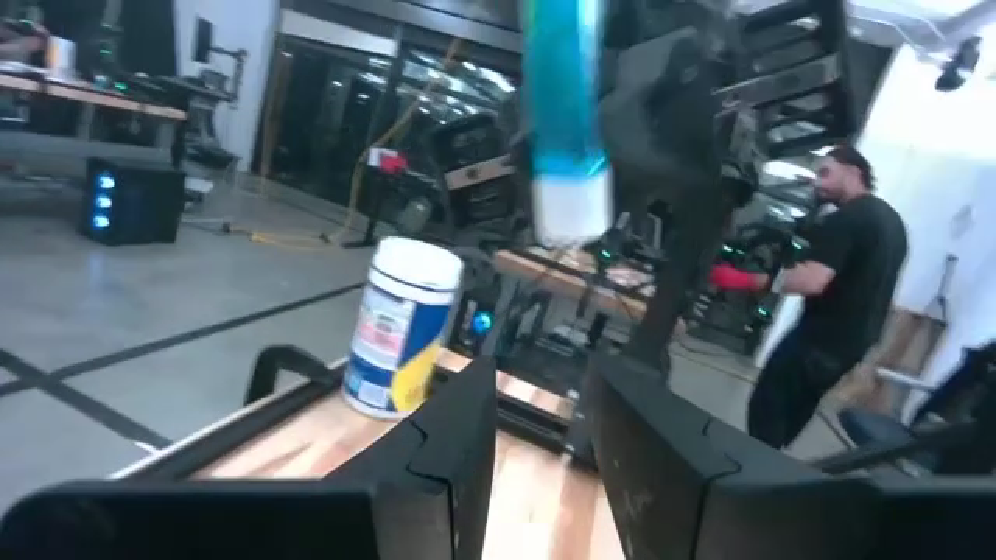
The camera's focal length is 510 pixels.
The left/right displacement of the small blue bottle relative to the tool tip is 1.1 centimeters to the right.
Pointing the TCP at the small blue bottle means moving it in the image up.
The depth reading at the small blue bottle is 15.1 centimeters.
